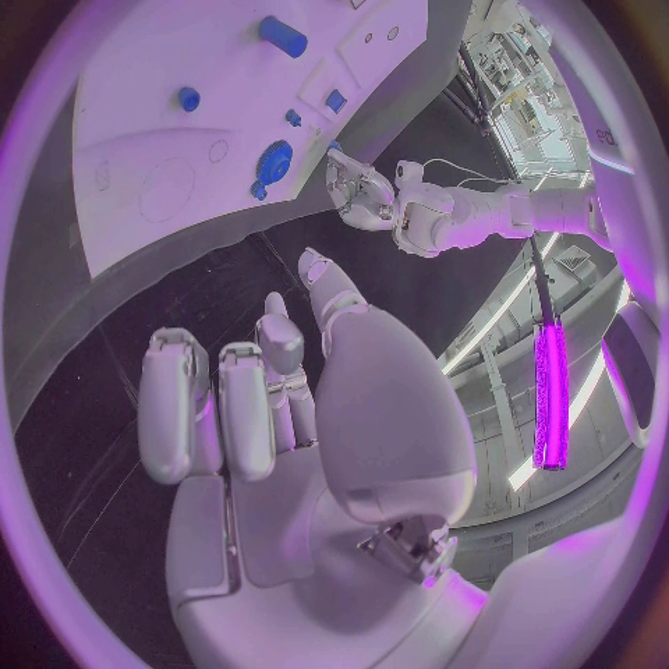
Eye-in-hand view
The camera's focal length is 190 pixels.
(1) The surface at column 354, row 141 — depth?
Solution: 36.6 cm.
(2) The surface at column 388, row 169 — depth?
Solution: 61.4 cm.
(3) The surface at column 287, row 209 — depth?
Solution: 38.2 cm.
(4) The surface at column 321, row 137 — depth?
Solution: 26.4 cm.
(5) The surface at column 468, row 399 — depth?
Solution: 242.5 cm.
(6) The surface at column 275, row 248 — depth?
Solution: 96.4 cm.
